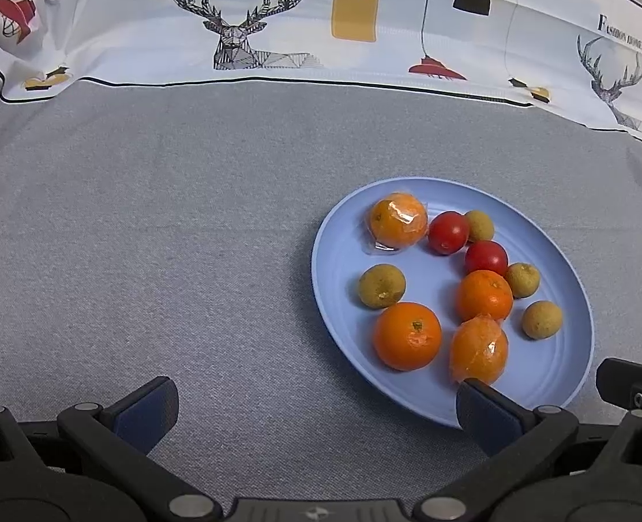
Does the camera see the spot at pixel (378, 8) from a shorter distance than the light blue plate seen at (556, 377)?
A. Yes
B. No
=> B
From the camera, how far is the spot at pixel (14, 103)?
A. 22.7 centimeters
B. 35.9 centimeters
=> B
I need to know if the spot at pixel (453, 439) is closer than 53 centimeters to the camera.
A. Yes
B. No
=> A
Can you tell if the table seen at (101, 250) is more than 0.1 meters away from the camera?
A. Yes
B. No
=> A
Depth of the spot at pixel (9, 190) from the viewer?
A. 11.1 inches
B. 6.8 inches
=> A
